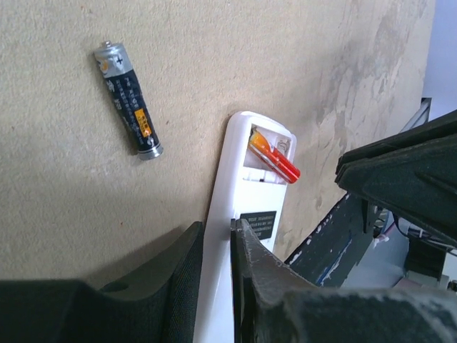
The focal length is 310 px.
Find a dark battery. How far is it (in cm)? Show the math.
Pixel: (128, 99)
Opposite edges: (105, 42), (154, 157)
Apparent span = √((154 − 105)² + (157 − 42)²) = 125 px
Actual span ≈ 4.2 cm
Distance from the camera = focal length × actual span / apparent span = 310 × 4.2 / 125 = 10.4 cm
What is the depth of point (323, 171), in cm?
27.7
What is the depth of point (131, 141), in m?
0.12
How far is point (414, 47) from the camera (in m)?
0.46
